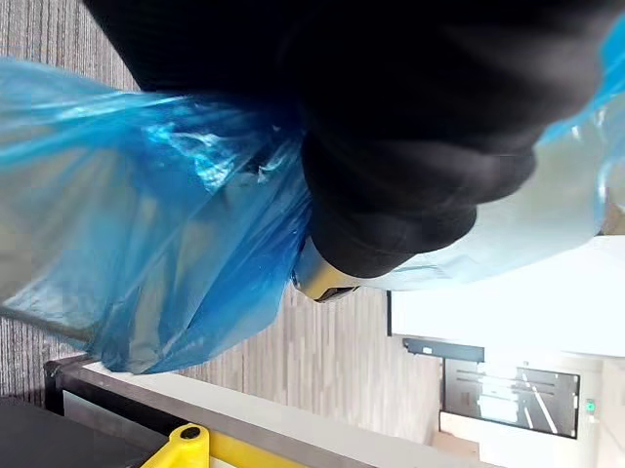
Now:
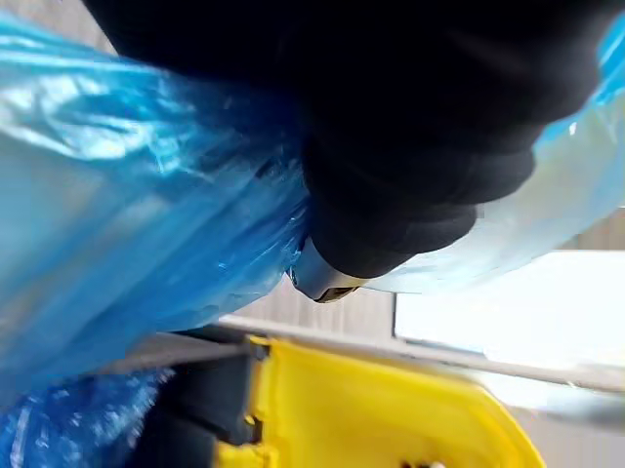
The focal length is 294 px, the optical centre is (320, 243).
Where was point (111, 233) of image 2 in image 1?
moved
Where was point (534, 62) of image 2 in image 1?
on the gripper
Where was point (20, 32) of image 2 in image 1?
moved
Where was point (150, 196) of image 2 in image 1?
moved
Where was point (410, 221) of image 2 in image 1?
on the gripper
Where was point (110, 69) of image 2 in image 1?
moved
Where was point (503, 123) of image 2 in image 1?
on the gripper
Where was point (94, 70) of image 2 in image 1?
moved
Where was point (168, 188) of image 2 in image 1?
moved
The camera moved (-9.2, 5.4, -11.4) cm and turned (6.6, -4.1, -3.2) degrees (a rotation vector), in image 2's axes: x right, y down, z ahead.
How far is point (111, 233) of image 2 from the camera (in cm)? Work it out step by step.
In image 1: it moved, so can't triangulate
Estimated depth ≈ 8.1 cm
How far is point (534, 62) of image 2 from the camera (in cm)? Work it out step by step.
In image 1: it moves with the camera, so can't triangulate
Estimated depth ≈ 5.3 cm
